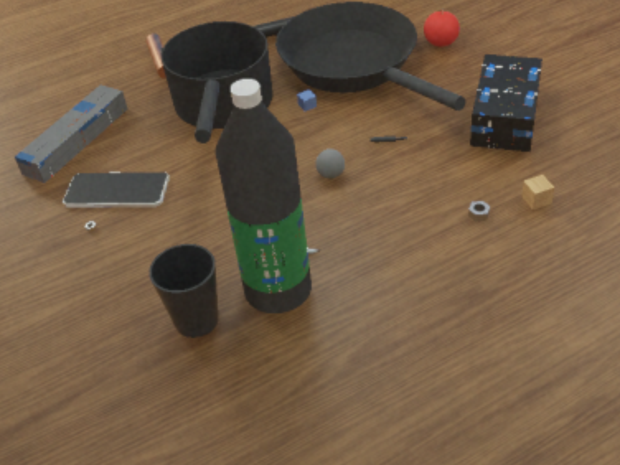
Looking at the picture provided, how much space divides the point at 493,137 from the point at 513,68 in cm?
13.2

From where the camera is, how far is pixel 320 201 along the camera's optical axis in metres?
1.20

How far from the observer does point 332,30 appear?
151.8cm

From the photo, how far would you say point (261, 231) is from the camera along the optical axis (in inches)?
37.77

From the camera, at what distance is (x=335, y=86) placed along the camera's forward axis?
137.0 centimetres

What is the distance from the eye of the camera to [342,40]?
1496mm

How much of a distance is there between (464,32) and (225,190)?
28.66 inches

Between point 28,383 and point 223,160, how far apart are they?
14.53 inches

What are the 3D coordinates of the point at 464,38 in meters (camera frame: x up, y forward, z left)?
(0.341, 1.476, -0.271)

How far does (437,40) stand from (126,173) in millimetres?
573

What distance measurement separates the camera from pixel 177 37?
1.38 m

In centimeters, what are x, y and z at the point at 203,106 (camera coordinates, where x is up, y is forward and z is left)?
(17.9, 120.1, 15.1)

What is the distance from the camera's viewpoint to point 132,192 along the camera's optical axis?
1.24 meters

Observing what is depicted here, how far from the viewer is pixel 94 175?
1.27 meters

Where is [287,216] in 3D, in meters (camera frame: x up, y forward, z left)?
(0.018, 0.958, 0.025)

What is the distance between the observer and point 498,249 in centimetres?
110.6

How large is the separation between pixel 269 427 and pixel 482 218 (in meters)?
0.42
